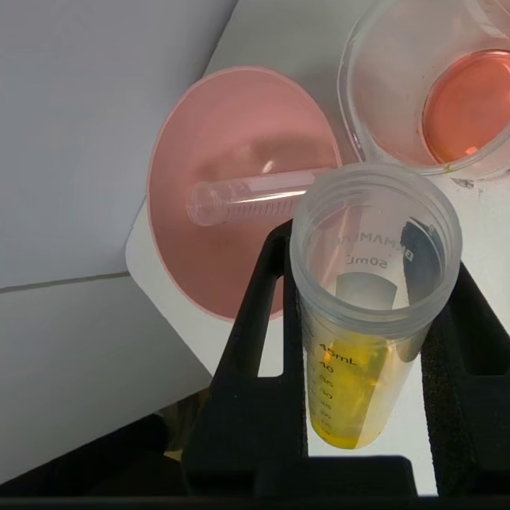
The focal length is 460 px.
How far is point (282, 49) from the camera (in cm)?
33.4
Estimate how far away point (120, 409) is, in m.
0.717
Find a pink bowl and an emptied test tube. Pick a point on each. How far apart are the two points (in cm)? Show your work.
Pink bowl: pixel (245, 128), depth ≈ 31.7 cm
Emptied test tube: pixel (241, 199), depth ≈ 30.7 cm
Gap across the image ≈ 5.0 cm
Depth gap = 31.7 - 30.7 = 1.0 cm
Distance = √(gap across the image² + depth gap²) = √(5.0² + 1.0²) = 5.1 cm
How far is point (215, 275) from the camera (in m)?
0.316
